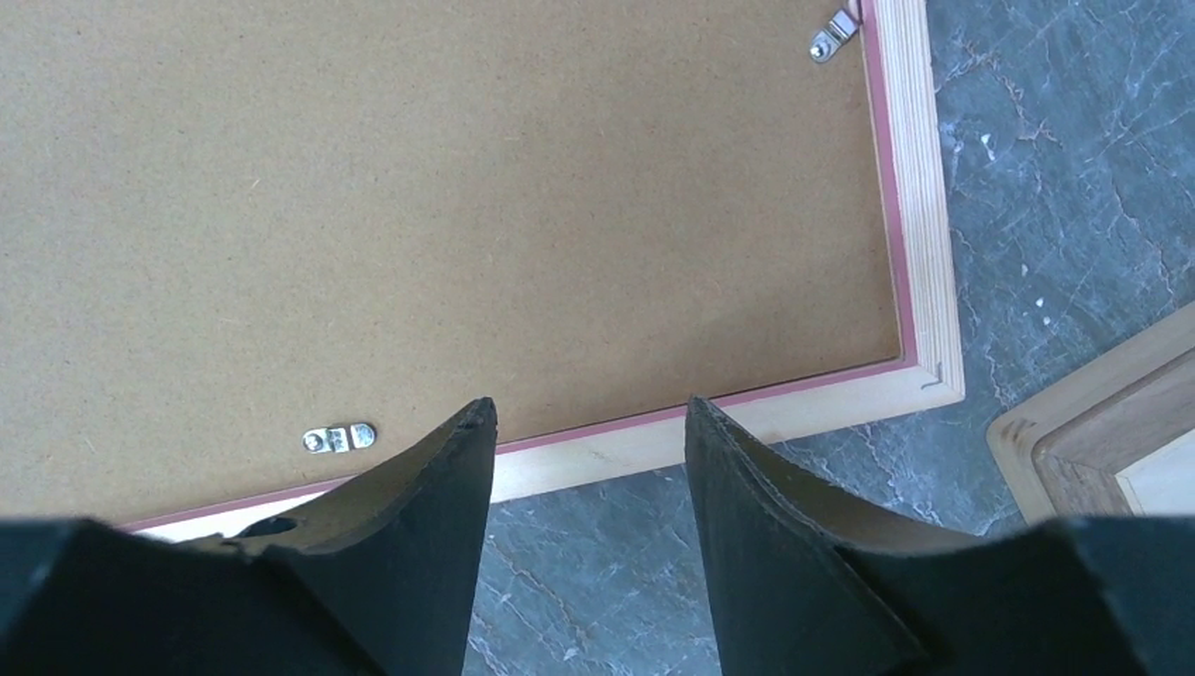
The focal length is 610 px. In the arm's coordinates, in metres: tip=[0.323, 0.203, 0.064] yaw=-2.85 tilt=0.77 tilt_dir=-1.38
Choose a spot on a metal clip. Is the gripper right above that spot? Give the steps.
Metal clip: at (337, 440)
Spot straight below the gripper: (578, 376)
Offset right in the image ~ -0.077 m
Offset up in the image ~ -0.020 m
Image right, in the arm's axes = (cos(yaw), sin(yaw)) = (cos(-2.85), sin(-2.85)) = (-0.958, -0.287)
Image up, in the arm's axes = (-sin(yaw), cos(yaw)) = (0.287, -0.958)
Move = offset right * image right + offset up * image up = -0.077 * (-0.958, -0.287) + (-0.020) * (0.287, -0.958) = (0.068, 0.041) m
Target = tip + move = (0.323, 0.203) + (0.068, 0.041) = (0.391, 0.244) m
Distance to move = sqrt(0.068**2 + 0.041**2) = 0.079 m
Lined up (within 0.02 m)? 0.079 >= 0.02, so no
